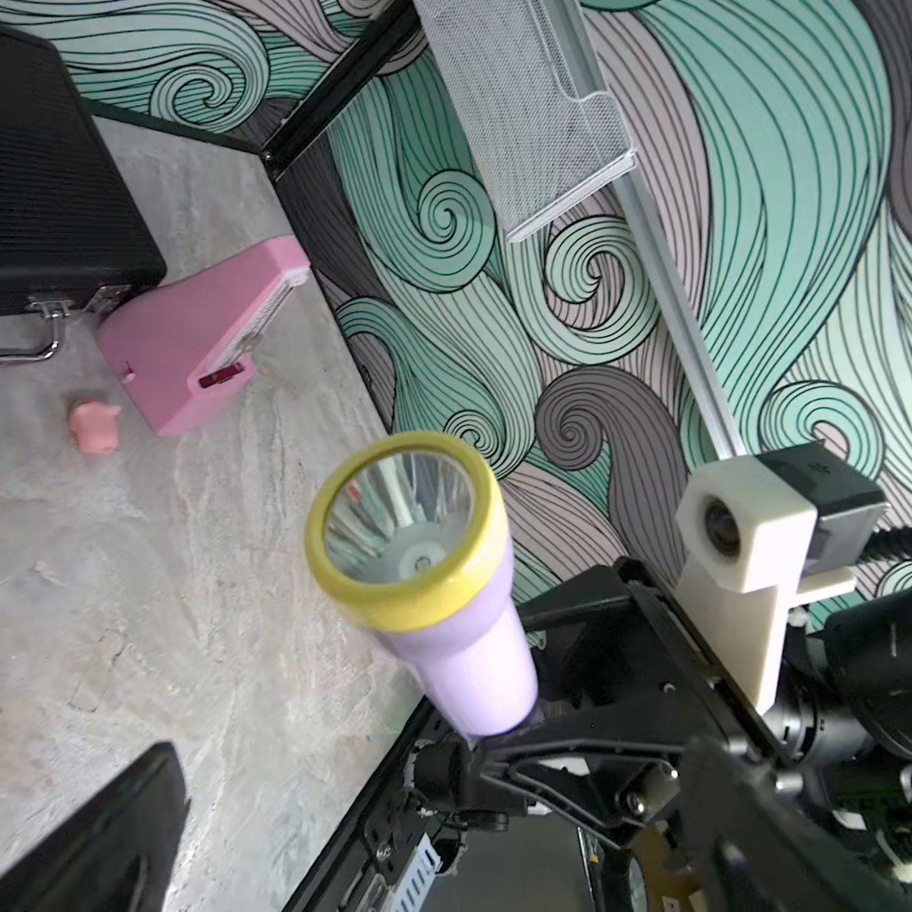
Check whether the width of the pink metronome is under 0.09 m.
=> nope
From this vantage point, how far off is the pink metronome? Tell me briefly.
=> Roughly 0.428 m.
